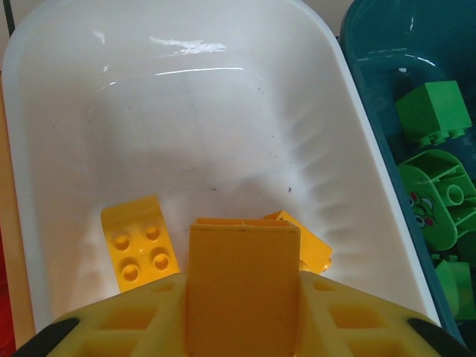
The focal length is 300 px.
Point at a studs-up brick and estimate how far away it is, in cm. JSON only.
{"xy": [137, 239], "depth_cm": 15.7}
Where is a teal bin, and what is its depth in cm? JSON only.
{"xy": [402, 44], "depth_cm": 24.0}
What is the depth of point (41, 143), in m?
0.128
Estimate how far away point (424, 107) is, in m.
0.220
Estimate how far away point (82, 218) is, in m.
0.157
